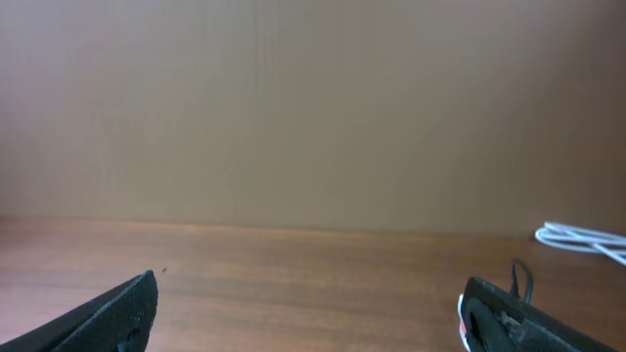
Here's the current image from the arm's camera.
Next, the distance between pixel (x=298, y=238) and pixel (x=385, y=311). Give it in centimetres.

Roughly 24.7 centimetres in a straight line.

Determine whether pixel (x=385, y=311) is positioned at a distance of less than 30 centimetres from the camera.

No.

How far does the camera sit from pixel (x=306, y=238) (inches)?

Approximately 25.1 inches.

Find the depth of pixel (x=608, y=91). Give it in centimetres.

Around 51.2 centimetres.

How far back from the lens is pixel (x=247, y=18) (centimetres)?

It's roughly 56.4 centimetres from the lens.

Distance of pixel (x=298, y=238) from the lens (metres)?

That's 0.639 metres.

